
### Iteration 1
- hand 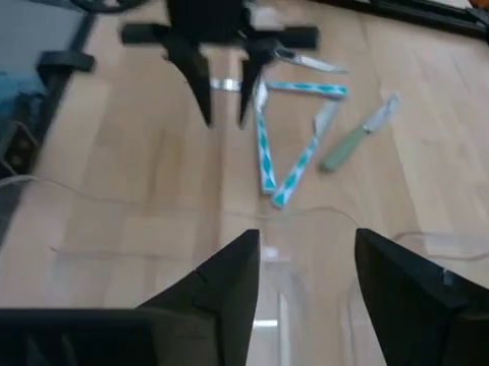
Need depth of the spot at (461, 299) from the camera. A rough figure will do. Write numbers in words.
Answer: Six centimetres
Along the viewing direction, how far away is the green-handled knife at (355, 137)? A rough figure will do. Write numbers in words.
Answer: Forty-three centimetres
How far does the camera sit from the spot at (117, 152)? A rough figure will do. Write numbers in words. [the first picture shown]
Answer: Thirty-six centimetres

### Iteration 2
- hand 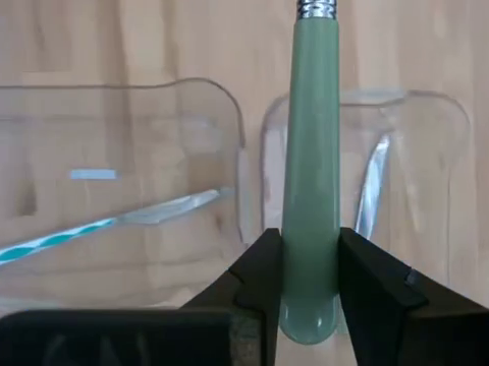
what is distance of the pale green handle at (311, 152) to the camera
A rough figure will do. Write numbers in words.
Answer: Ten centimetres
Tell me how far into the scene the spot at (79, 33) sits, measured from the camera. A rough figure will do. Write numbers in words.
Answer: Thirty-two centimetres

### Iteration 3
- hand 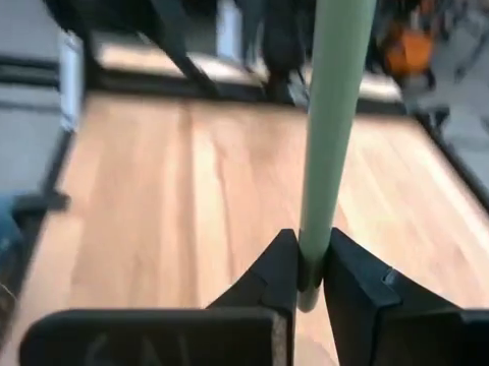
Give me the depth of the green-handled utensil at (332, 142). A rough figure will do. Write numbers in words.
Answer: Seven centimetres
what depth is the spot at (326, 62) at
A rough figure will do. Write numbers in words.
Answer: Six centimetres
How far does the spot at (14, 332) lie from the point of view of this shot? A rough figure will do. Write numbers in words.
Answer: Thirty-five centimetres
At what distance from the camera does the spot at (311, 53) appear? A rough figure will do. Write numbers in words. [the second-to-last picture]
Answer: Eleven centimetres
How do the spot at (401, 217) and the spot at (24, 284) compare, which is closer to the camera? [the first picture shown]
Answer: The spot at (24, 284)
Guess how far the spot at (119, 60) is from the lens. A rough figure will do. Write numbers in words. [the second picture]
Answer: Thirty-three centimetres
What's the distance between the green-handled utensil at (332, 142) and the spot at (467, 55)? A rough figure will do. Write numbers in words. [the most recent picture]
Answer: Four hundred sixty-two centimetres
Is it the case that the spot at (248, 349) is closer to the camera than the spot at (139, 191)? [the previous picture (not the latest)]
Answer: Yes
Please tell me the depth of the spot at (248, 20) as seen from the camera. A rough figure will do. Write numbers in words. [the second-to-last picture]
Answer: Thirty-three centimetres
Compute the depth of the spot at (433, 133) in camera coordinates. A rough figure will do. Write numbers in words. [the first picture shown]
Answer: Forty-six centimetres
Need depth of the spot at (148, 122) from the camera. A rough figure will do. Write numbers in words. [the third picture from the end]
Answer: Thirty-nine centimetres
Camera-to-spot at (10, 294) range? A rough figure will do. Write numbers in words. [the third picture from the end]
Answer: Twenty-eight centimetres
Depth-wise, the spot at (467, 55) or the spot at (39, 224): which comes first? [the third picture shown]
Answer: The spot at (39, 224)
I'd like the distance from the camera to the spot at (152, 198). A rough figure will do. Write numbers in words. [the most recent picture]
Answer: Forty-nine centimetres
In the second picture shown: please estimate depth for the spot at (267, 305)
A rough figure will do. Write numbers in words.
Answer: Six centimetres
